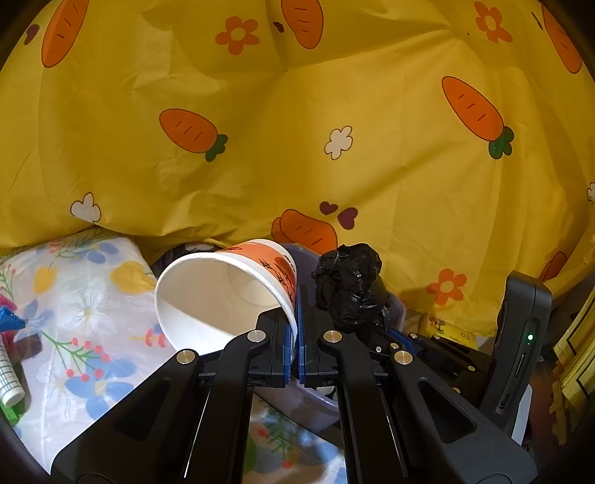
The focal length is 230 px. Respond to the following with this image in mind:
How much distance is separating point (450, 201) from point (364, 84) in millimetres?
266

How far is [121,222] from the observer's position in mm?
329

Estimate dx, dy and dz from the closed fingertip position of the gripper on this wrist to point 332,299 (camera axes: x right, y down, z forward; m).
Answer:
(0.029, 0.012, 0.035)

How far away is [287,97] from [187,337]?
1.596ft

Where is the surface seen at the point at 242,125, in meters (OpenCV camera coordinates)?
(-0.114, -0.246, 0.448)

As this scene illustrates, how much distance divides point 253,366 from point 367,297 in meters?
0.11

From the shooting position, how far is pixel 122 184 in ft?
1.03

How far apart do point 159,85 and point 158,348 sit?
1.392ft

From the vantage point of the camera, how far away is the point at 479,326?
1.041 feet

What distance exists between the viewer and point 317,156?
1.406 ft

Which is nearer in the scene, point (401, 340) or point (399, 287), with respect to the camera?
point (401, 340)

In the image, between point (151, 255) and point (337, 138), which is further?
point (151, 255)

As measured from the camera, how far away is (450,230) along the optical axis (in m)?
0.34

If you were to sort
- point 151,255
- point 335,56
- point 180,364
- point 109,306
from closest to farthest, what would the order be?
1. point 180,364
2. point 109,306
3. point 335,56
4. point 151,255

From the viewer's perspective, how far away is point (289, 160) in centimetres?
46.9

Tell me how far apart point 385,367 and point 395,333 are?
4.26 inches

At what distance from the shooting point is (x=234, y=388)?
0.177ft

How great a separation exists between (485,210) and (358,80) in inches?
13.06

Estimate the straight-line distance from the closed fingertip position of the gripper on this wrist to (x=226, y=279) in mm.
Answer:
48

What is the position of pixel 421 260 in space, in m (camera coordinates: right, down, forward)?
(0.245, 0.044, 0.387)

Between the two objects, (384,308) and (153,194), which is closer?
(384,308)

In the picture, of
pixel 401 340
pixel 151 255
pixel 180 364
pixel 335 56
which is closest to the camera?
pixel 180 364

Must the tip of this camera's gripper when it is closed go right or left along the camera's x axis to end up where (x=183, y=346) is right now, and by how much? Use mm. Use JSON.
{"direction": "left", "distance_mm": 64}

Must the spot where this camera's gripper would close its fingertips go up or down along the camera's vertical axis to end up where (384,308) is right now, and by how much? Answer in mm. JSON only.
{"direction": "down", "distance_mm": 22}

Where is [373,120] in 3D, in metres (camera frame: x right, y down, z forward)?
(0.142, -0.211, 0.353)

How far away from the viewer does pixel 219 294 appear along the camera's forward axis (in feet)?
0.46

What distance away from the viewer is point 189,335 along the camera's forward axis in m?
0.12
